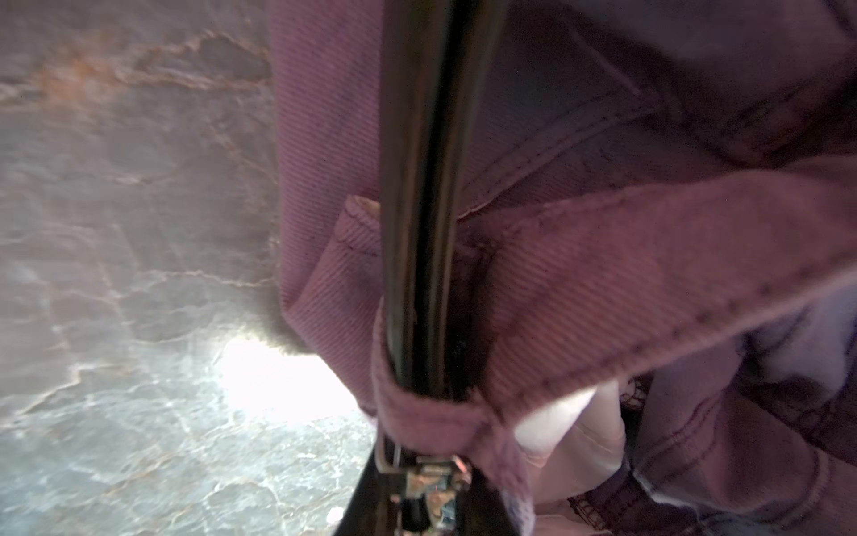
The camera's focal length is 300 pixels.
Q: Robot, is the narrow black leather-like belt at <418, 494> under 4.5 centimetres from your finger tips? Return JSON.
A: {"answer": true}
